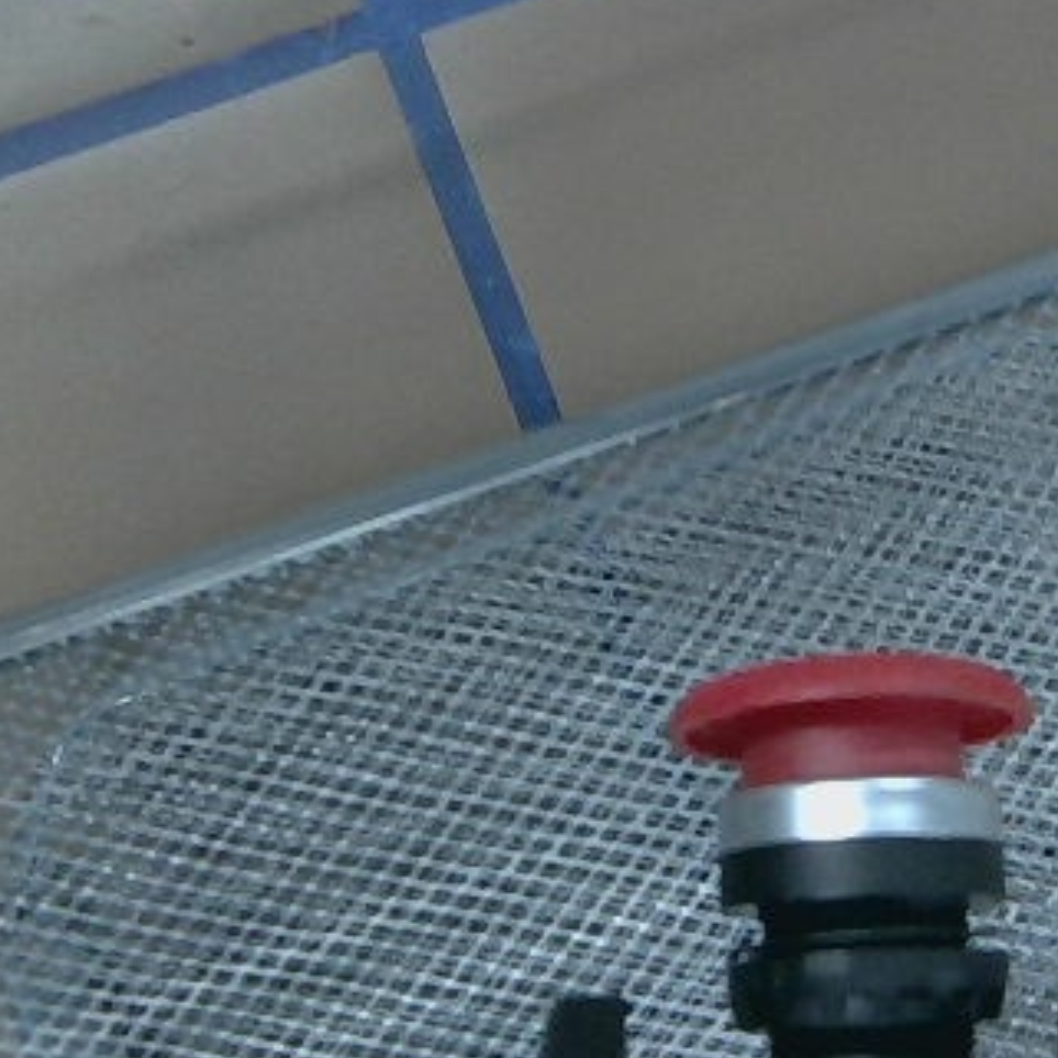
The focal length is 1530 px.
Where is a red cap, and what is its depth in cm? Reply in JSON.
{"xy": [828, 716], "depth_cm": 15.2}
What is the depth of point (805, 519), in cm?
35.2
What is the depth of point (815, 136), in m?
0.362
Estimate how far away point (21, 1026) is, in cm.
35.2
